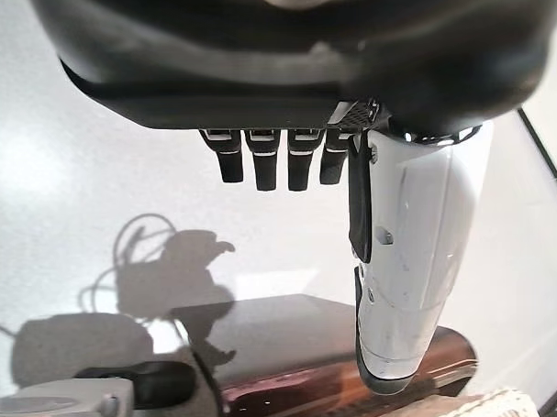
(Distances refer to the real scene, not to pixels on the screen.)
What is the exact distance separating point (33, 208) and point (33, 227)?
0.031 meters

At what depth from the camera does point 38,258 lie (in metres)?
0.455

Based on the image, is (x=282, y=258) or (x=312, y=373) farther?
(x=282, y=258)

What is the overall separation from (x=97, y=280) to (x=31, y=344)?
0.112 meters

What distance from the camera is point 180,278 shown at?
0.520 m

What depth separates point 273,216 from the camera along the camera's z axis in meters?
0.612

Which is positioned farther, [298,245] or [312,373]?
[298,245]

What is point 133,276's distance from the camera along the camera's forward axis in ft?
1.624

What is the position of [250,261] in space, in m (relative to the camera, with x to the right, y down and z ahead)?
(-0.054, 0.103, 0.573)

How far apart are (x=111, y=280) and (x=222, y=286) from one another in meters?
0.178

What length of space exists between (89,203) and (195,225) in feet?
0.571

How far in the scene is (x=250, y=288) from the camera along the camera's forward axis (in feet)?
1.834

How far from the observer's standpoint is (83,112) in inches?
21.15

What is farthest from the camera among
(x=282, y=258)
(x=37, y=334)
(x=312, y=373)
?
(x=282, y=258)

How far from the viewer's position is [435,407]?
0.218 meters

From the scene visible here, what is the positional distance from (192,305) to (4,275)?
10.60 inches

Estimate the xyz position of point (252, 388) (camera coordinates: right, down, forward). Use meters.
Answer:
(-0.018, 0.124, 0.205)

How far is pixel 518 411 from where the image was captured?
0.215 meters

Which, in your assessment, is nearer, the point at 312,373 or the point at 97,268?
the point at 312,373

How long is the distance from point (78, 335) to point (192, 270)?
184 millimetres

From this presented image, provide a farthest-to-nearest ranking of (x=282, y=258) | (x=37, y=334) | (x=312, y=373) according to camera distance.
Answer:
(x=282, y=258) → (x=37, y=334) → (x=312, y=373)

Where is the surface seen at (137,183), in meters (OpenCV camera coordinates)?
(-0.252, -0.044, 0.535)

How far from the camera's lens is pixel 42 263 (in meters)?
0.455
